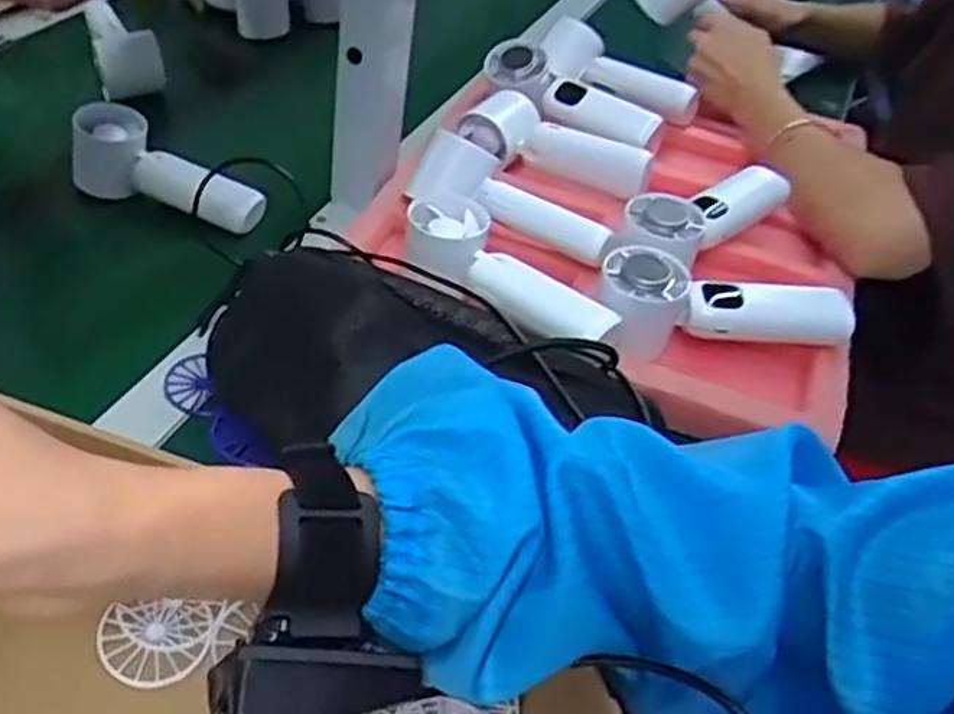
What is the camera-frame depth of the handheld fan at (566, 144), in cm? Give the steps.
Edges: (472, 109), (645, 187)
Actual size parallel to the image plane ~ 15.2 cm
Size in the image = sqrt((645 - 472)**2 + (187 - 109)**2) = 190 px
Focal length ~ 880 px
Distance = focal length * actual size / size in the image = 880 * 15.2 / 190 = 70.4 cm
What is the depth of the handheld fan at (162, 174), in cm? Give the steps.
Edges: (72, 144), (265, 197)
Actual size parallel to the image plane ~ 15.0 cm
Size in the image = sqrt((265 - 72)**2 + (197 - 144)**2) = 200 px
Distance = focal length * actual size / size in the image = 880 * 15.0 / 200 = 66.0 cm
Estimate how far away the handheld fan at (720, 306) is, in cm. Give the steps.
Edges: (598, 294), (848, 343)
Actual size parallel to the image plane ~ 16.2 cm
Size in the image = sqrt((848 - 598)**2 + (343 - 294)**2) = 255 px
Distance = focal length * actual size / size in the image = 880 * 16.2 / 255 = 55.9 cm
